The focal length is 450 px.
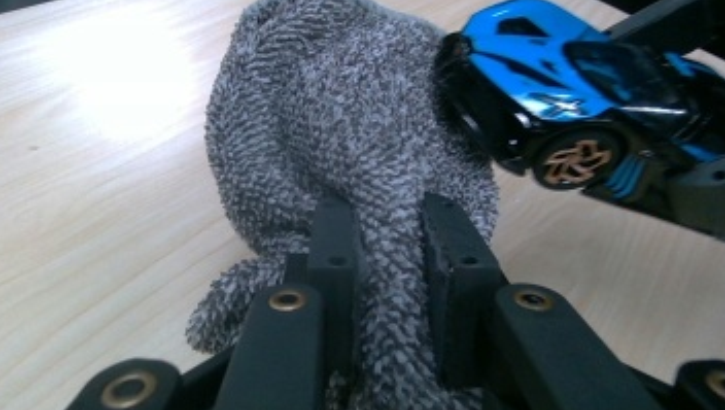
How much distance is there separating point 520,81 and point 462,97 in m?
0.022

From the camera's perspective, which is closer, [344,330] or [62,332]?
[344,330]

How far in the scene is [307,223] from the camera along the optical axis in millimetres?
105

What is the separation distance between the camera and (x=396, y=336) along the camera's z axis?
0.082 meters

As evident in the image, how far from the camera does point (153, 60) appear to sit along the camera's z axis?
10.81 inches

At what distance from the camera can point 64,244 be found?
19.0 cm

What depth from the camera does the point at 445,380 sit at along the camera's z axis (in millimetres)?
79

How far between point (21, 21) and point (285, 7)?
25.8cm

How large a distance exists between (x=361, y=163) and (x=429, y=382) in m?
0.048

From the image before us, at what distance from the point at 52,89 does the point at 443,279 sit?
265 mm

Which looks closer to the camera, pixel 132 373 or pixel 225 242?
pixel 132 373

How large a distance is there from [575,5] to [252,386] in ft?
1.574

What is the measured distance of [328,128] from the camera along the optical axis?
109 mm

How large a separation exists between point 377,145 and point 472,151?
32 millimetres

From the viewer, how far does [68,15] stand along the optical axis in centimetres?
28.7

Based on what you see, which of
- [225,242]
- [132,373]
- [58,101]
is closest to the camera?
[132,373]

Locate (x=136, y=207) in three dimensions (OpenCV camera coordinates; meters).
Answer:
(-0.108, 0.001, 0.209)

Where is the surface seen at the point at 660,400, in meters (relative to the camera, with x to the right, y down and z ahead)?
(0.041, 0.027, 0.063)

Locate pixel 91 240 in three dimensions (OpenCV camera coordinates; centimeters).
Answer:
(-12.1, 1.6, 19.4)

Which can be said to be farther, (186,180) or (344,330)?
(186,180)

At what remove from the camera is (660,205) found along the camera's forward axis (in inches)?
5.39

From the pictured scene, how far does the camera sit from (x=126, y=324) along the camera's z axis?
17.4 cm

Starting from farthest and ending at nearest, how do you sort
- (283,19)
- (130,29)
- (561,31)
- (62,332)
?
(130,29)
(62,332)
(561,31)
(283,19)
